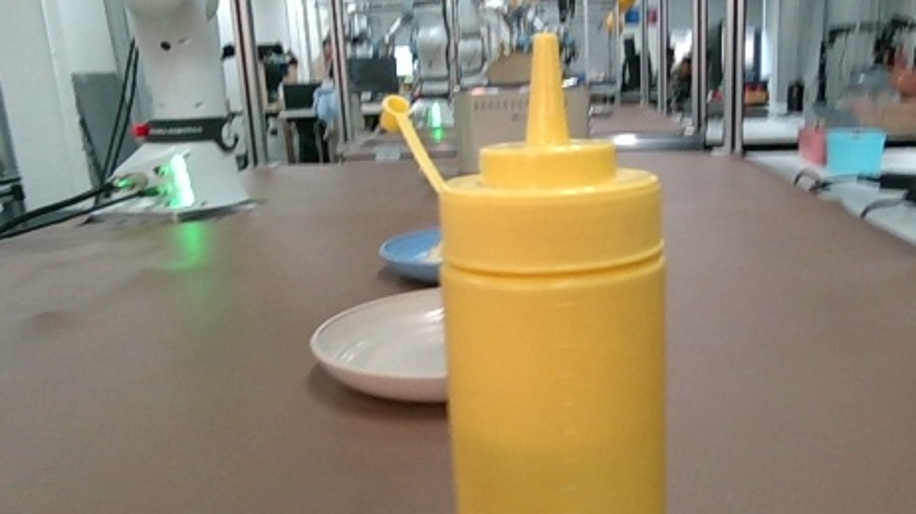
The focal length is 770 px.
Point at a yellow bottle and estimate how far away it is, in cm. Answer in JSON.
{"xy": [552, 441], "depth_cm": 19.8}
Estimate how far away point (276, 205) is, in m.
1.280
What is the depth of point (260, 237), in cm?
101.1
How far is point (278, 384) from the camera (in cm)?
50.8
